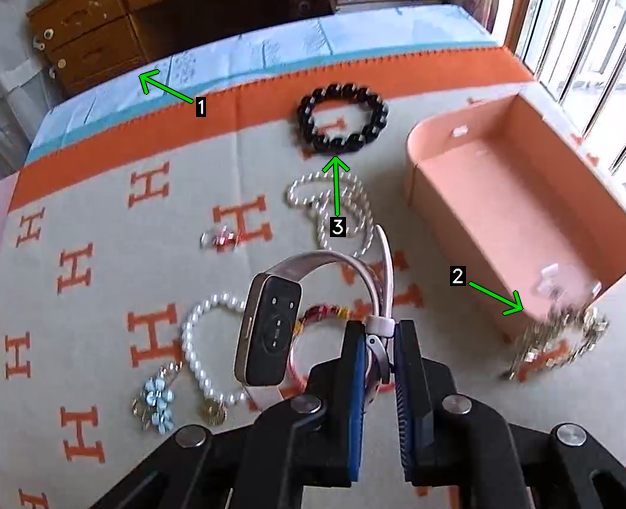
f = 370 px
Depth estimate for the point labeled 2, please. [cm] Roughly 18.6cm.
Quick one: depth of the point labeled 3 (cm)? Roughly 31.3cm.
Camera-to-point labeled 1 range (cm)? Roughly 43.7cm.
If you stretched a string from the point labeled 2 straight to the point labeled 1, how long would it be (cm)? Roughly 52.0cm.
